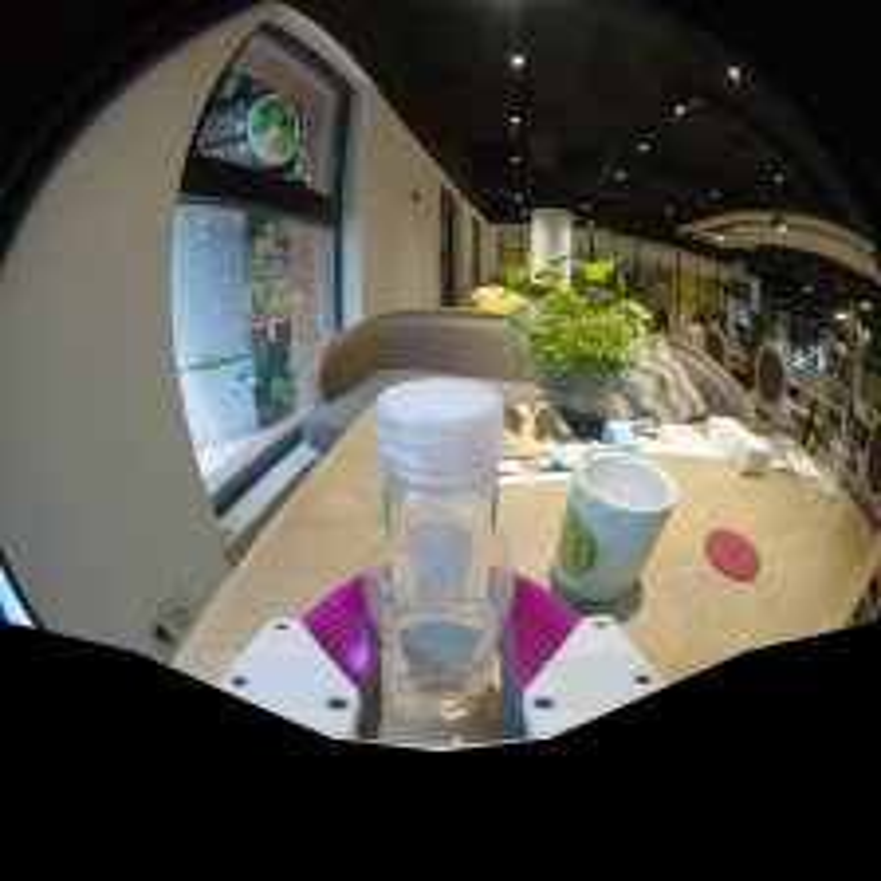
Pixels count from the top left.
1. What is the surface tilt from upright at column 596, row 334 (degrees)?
25°
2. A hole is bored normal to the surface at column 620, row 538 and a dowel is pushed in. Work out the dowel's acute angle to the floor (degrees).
2°
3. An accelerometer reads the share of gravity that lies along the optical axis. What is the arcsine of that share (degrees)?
25°
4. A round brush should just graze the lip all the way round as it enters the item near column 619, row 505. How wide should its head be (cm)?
8.1 cm
